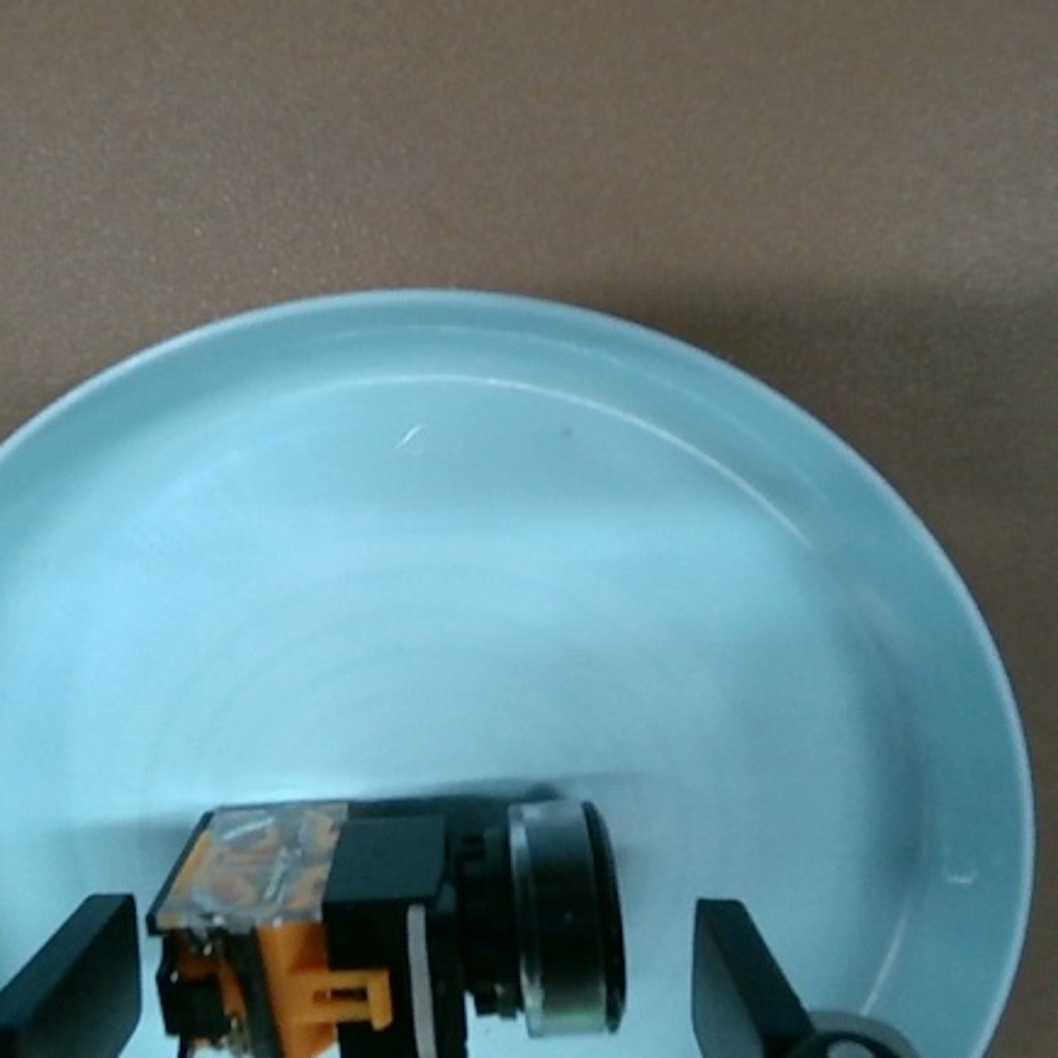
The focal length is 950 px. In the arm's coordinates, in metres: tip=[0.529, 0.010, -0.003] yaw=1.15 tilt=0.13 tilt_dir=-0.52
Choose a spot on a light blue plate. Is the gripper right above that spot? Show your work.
Light blue plate: pixel (395, 541)
Going straight down, the gripper lands at: (415, 950)
Gap right in the picture ≈ 0.000 m
Gap up in the picture ≈ 0.072 m
Picture right, in the arm's axes = (cos(yaw), sin(yaw)) = (cos(1.15), sin(1.15)) = (0.408, 0.913)
Picture up, in the arm's axes = (-sin(yaw), cos(yaw)) = (-0.913, 0.408)
Move = gap right · picture right + gap up · picture up = 0.000 · (0.408, 0.913) + 0.072 · (-0.913, 0.408) = (-0.066, 0.029) m
New position = tip + move = (0.529, 0.010) + (-0.066, 0.029) = (0.463, 0.039) m
Distance to move = √((-0.066)² + 0.029²) = 0.072 m
Lined up (within 0.02 m)? 0.072 ≥ 0.02, so no
